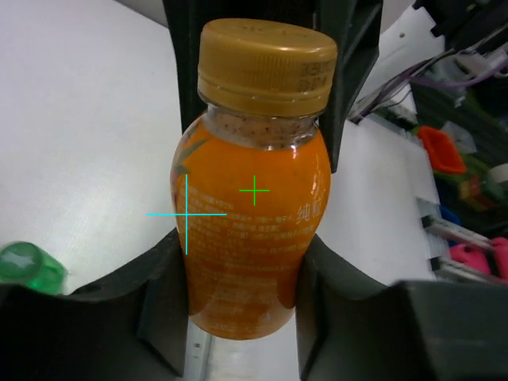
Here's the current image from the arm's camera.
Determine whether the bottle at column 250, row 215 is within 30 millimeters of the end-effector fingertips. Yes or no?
no
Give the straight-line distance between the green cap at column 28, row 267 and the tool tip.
The green cap at column 28, row 267 is 185 millimeters away.
